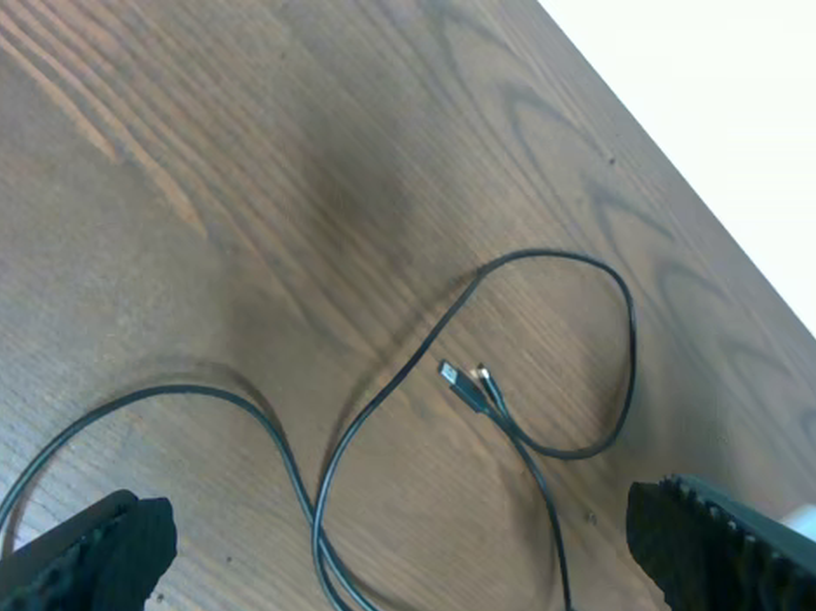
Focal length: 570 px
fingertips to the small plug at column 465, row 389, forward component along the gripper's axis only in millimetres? Approx. 252 mm.
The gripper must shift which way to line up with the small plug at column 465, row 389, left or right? Right.
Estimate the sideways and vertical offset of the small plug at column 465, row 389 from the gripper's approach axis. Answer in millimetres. Right 46 mm; down 142 mm.
